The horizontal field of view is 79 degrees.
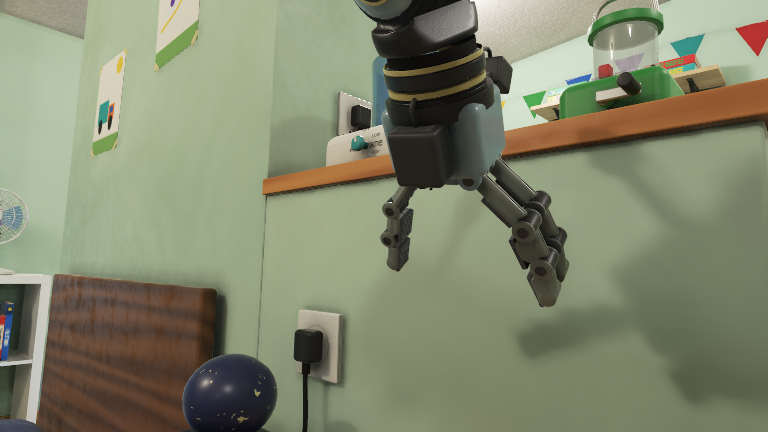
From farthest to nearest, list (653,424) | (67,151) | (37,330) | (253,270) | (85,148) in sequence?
1. (67,151)
2. (37,330)
3. (85,148)
4. (253,270)
5. (653,424)

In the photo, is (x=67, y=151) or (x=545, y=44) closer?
(x=67, y=151)

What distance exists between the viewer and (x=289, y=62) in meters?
0.782

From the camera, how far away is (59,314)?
4.347 ft

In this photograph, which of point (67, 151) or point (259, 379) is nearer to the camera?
point (259, 379)

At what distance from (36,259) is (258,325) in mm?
2355

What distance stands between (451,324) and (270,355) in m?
0.327

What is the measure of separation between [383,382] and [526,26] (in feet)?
8.651

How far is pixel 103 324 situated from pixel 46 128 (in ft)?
6.466

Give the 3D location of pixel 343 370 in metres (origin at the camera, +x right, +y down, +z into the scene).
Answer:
(-0.050, 0.191, 0.575)

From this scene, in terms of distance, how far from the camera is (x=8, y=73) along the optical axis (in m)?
2.383

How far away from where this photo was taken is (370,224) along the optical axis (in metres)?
0.569

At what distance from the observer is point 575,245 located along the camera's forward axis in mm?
398

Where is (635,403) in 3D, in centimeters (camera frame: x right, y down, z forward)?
(19.2, 14.3, 35.5)

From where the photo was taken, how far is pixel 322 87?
83.2 centimetres

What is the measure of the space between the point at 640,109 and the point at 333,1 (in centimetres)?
65.9

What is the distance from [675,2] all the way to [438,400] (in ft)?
9.267

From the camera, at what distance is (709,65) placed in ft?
7.676

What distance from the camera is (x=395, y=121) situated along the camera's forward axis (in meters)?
0.292

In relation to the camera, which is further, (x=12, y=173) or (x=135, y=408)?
(x=12, y=173)

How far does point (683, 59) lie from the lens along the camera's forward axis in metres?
2.238

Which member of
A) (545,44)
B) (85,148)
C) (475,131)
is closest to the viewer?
(475,131)

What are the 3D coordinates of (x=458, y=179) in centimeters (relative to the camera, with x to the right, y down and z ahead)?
(4.8, -2.3, 29.9)
